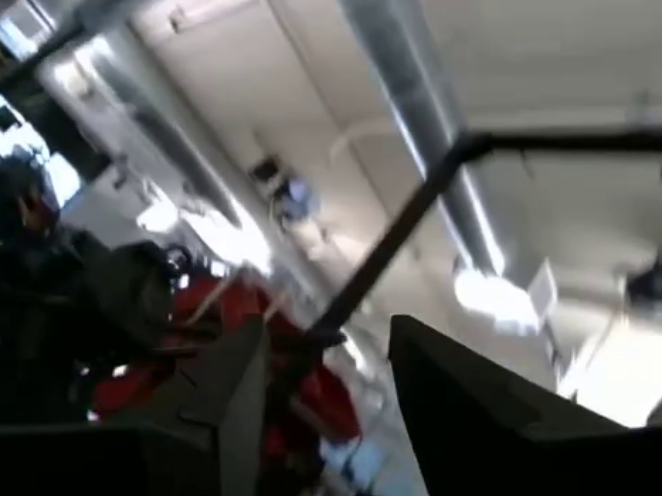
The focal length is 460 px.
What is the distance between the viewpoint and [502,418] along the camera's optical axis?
6.3 centimetres

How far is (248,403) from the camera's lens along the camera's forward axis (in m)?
0.077

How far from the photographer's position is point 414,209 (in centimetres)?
85.0

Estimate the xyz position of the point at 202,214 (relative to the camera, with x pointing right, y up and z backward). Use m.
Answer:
(-1.312, 0.337, -4.562)

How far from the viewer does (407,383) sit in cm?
9.4

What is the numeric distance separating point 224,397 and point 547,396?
47mm

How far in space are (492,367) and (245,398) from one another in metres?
0.041

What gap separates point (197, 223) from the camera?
4545 millimetres

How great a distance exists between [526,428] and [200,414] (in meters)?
0.041

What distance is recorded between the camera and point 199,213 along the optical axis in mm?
4555

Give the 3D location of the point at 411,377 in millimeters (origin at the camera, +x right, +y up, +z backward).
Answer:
(16, -25, -91)

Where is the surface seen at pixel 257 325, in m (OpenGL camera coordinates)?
(-0.016, -0.016, -0.095)

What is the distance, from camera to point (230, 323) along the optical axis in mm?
2306

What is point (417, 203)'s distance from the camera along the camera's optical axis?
85.7 centimetres

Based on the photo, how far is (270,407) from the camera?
669 millimetres
